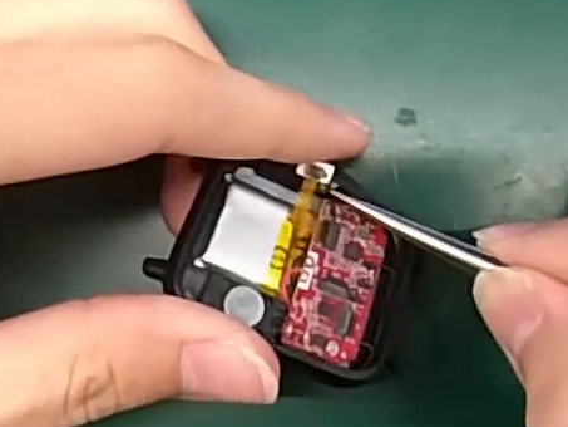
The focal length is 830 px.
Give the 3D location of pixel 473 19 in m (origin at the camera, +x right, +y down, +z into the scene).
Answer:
(0.041, -0.042, 0.174)

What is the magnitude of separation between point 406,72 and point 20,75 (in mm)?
84

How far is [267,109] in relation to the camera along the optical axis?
144 millimetres

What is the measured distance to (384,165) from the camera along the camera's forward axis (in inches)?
6.92

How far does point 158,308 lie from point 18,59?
0.04 metres

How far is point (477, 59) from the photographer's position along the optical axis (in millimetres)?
174

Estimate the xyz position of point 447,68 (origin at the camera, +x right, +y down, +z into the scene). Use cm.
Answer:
(3.5, -3.1, 17.4)

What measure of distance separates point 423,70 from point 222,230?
2.21 inches

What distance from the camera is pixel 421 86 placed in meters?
0.17

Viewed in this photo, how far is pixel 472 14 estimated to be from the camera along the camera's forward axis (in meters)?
0.17

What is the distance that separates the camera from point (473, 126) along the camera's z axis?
174 mm

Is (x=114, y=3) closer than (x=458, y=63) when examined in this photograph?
Yes

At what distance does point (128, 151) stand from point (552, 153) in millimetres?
92

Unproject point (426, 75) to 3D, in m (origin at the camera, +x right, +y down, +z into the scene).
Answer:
(0.031, -0.029, 0.174)

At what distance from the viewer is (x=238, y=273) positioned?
0.502 feet

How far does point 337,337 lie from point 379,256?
0.061 ft

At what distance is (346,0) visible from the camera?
0.17m

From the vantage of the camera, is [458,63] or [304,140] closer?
[304,140]

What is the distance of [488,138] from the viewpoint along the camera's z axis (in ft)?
0.57

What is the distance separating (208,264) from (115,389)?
1.05 inches
